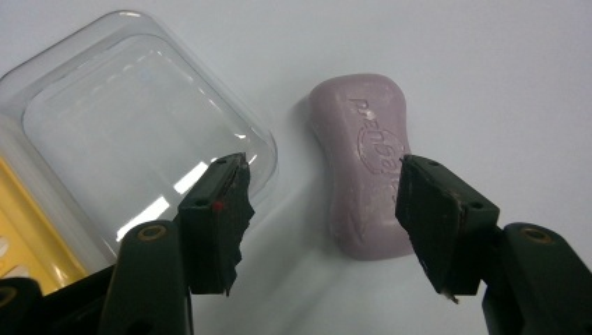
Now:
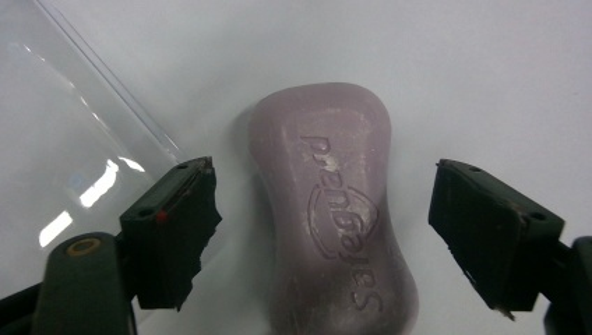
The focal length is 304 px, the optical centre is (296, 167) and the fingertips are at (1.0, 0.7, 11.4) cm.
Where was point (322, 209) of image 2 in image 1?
[367, 143]
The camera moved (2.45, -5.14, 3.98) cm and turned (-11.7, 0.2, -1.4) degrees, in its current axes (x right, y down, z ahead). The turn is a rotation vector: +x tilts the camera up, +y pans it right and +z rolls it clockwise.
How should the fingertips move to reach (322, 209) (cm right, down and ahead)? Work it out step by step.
In image 1: (367, 143)
Lens distortion: small
With the camera's turn undone = (367, 143) rotated by (11.7, -0.2, 1.4) degrees = (370, 80)
Shift in y = 80 − 209 = -129 px
Pixels from centre = 80 − 167 = -87 px
Depth = (focal length × move down − pixels from centre × move ahead) / shift = (304 × (-5.14) − (-87) × 3.98) / (-129) = (-1562.56 − (-346.26)) / (-129) = -1216.3 / (-129) = 9.4 cm
Right of the camera = (x − centre x) × depth / focal length = (322 − 296) × 9.4 / 304 = 0.8 cm
Down from the camera = (y − centre y) × depth / focal length = (209 − 167) × 9.4 / 304 = 1.3 cm
Offset = (right, down, depth) − fingertips = (0.8, 1.3, 9.4) − (1.0, 0.7, 11.4) = (-0.2, 0.6, -2.0) cm
Would the fingertips close on that exact spot? yes
